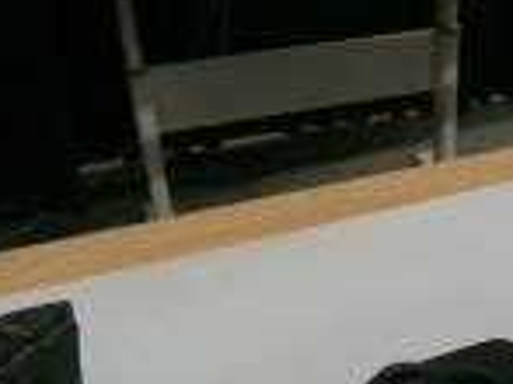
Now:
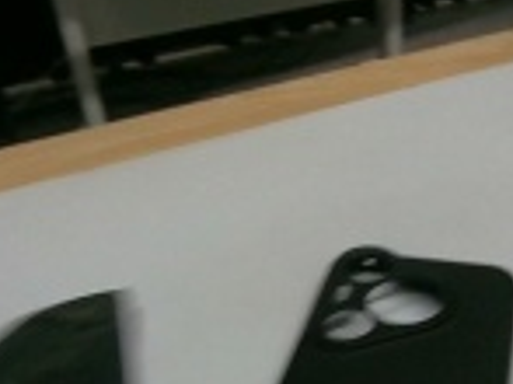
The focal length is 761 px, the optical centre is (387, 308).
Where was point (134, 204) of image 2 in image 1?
[211, 293]
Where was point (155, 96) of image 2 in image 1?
[218, 179]
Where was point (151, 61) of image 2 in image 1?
[216, 146]
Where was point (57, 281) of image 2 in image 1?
[139, 364]
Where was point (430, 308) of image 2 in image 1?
out of view
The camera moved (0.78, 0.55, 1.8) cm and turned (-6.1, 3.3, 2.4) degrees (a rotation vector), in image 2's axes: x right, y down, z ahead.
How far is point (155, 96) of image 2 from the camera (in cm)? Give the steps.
Same point in image 1: (218, 179)
Lens distortion: small
With the camera's turn undone = (218, 179) rotated by (6.1, -3.3, -2.4) degrees = (159, 100)
Disparity in x = 159 - 155 = 4 px, too small to triangulate
Depth ≈ 201.2 cm
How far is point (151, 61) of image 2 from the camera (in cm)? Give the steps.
Same point in image 1: (216, 146)
Lens distortion: small
With the camera's turn undone = (216, 146) rotated by (6.1, -3.3, -2.4) degrees = (155, 64)
Disparity in x = 155 - 151 = 4 px, too small to triangulate
Depth ≈ 214.1 cm
